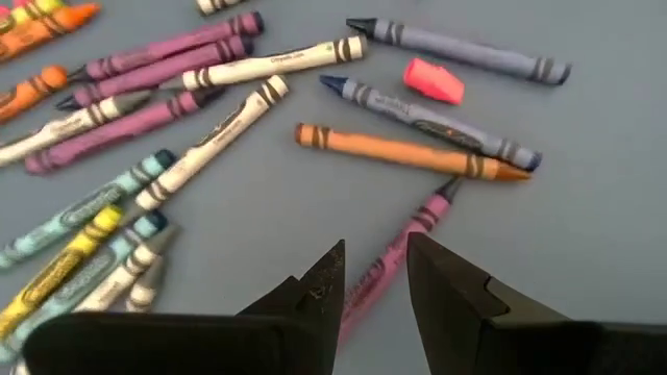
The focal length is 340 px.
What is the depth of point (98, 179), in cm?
14.5
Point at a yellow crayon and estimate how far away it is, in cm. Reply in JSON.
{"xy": [79, 249], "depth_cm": 13.5}
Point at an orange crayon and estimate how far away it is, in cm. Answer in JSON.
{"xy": [31, 34], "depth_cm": 15.4}
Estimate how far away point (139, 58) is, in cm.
14.7
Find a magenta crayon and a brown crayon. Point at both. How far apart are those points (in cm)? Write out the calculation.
Magenta crayon: at (100, 69), depth ≈ 14.7 cm
Brown crayon: at (466, 165), depth ≈ 12.9 cm
Offset in the image plane ≈ 16.0 cm
Depth offset = 14.7 - 12.9 = 1.8 cm
Distance = sqrt(offset in the image plane^2 + depth offset^2) = sqrt(16.0^2 + 1.8^2) = 16.1 cm
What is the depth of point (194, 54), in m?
0.144
